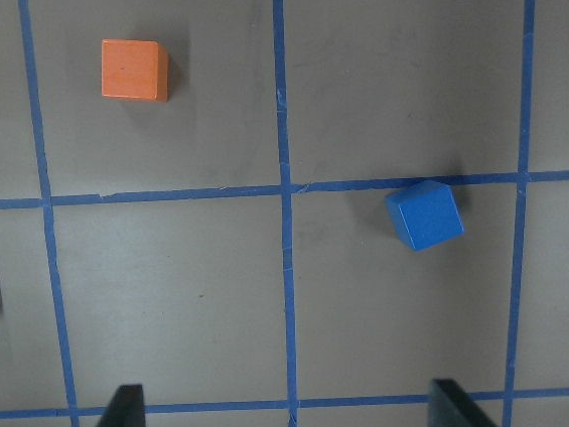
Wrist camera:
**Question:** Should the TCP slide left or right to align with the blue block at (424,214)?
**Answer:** Right, as far as I can tell.

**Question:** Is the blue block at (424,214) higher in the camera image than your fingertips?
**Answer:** Yes.

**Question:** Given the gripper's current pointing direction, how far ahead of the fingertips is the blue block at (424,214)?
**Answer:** 0.269 meters more.

